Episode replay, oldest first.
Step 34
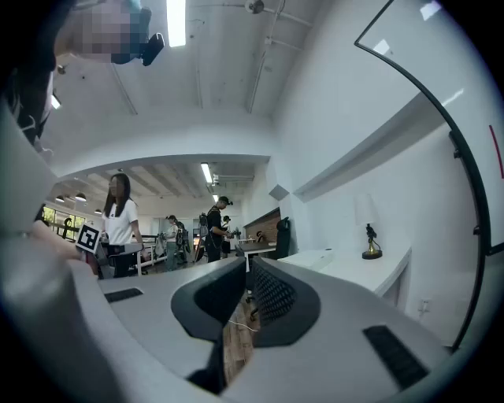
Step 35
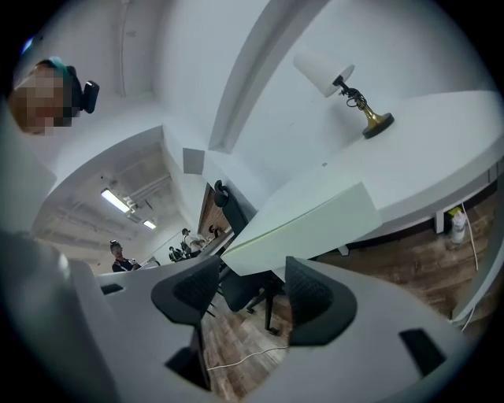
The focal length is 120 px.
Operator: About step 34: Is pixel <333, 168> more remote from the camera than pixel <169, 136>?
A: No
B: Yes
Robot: A
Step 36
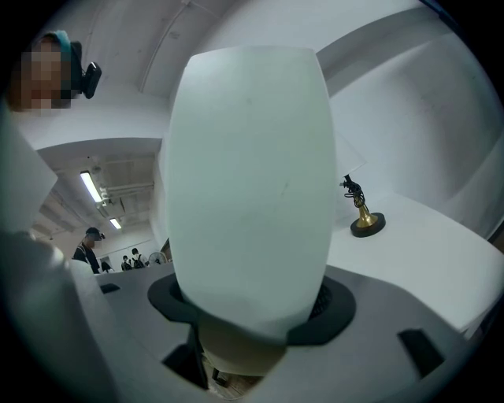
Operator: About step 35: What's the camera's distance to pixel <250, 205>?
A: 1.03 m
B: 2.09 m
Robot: A
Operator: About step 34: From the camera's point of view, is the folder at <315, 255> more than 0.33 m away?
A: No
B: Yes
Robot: B
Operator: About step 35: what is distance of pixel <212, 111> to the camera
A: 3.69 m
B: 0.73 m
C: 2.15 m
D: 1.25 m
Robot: B
